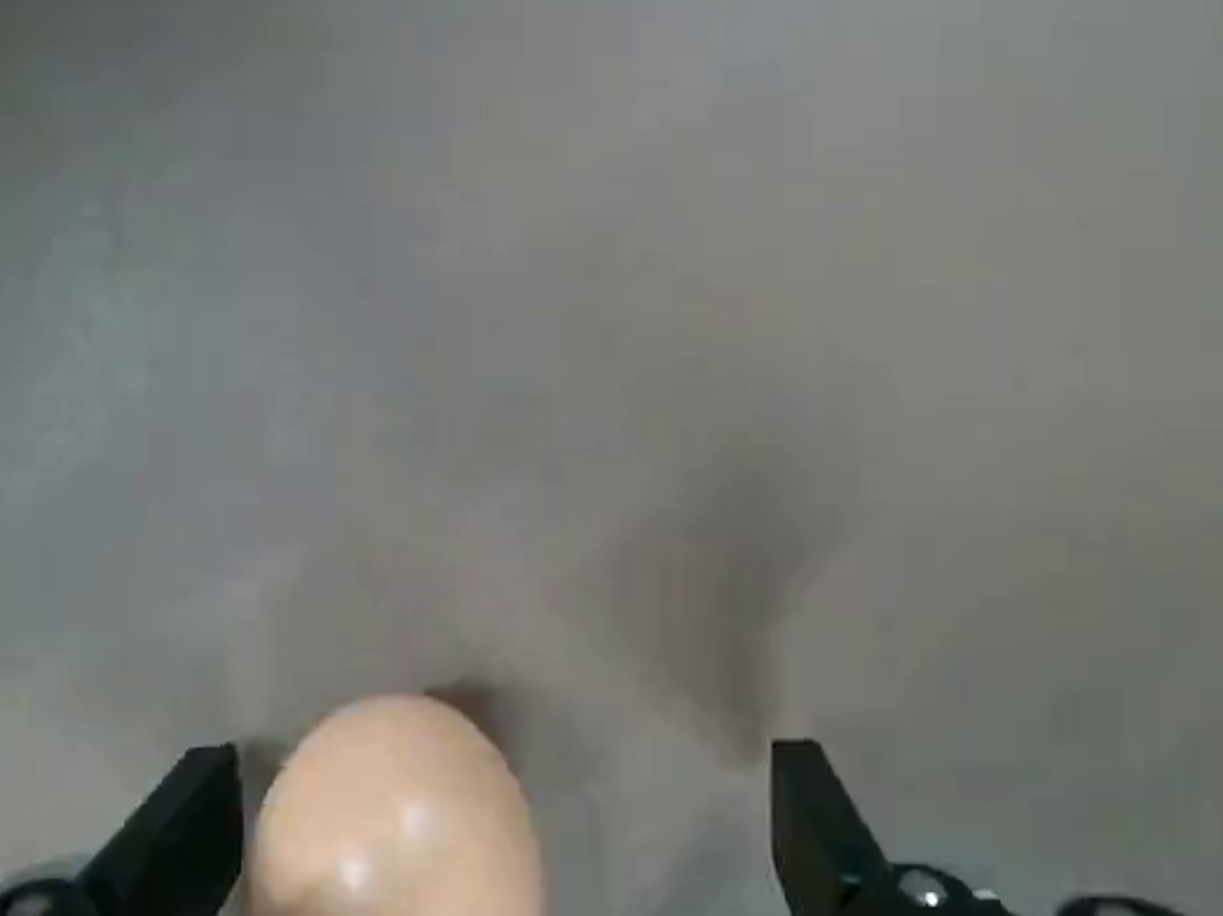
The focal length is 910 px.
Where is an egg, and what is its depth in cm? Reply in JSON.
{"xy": [397, 879], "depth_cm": 11.9}
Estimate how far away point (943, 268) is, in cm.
16.9
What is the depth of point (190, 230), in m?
0.154
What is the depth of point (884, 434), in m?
0.167
